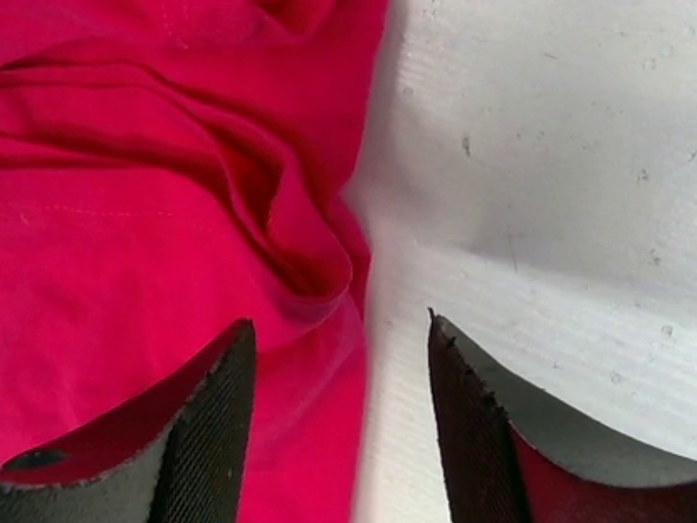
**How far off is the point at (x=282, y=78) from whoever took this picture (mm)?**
Its depth is about 142 millimetres.

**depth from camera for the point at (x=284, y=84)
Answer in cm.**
It's about 14.3 centimetres away.

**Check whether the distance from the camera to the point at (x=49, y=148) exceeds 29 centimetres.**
no

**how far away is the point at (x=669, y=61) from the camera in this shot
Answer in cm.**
I'd estimate 13.0 centimetres.

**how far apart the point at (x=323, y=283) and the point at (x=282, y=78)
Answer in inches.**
Somewhere around 1.9 inches.

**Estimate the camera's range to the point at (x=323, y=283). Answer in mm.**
It's roughly 157 millimetres from the lens.

